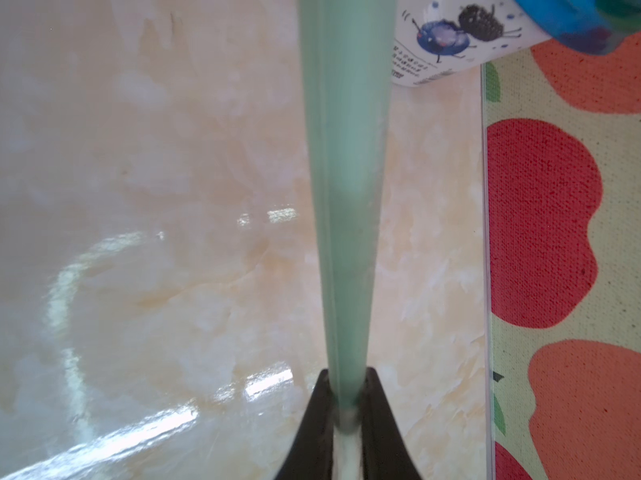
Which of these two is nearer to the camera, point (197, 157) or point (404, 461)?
point (404, 461)

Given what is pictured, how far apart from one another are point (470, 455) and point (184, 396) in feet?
0.79

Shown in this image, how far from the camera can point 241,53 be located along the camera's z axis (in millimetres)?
129

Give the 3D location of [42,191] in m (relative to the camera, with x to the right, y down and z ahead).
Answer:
(-0.105, -0.018, 0.112)

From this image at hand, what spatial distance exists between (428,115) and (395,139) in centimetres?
3.2

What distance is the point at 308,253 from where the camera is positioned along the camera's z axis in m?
0.15

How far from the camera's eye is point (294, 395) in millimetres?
162

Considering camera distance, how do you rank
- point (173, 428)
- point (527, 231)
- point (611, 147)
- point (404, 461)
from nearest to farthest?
1. point (404, 461)
2. point (173, 428)
3. point (611, 147)
4. point (527, 231)

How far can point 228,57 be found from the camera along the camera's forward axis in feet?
0.42

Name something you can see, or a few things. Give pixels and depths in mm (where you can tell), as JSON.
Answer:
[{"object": "green handle", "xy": [345, 208]}, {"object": "marble floor", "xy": [124, 208], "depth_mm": 122}]

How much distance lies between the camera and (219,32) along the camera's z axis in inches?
4.93

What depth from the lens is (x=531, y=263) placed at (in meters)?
0.24

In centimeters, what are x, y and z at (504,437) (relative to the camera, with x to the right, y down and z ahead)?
(21.4, 21.4, 30.1)

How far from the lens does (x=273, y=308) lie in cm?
15.1

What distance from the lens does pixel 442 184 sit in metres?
0.18

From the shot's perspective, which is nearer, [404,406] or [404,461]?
[404,461]

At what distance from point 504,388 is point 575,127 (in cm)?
25.6
